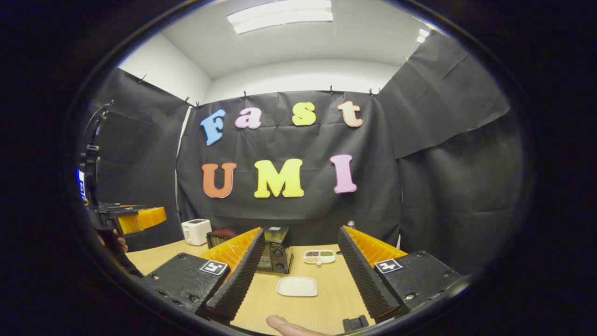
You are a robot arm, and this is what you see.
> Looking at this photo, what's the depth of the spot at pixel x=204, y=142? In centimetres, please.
Approx. 106.5 cm.
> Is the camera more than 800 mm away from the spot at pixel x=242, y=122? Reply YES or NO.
YES.
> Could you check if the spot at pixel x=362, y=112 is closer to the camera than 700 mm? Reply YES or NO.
NO.
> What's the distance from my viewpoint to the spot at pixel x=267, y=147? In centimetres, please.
Approx. 109.4 cm.
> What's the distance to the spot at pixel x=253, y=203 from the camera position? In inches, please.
Approx. 39.3 in.
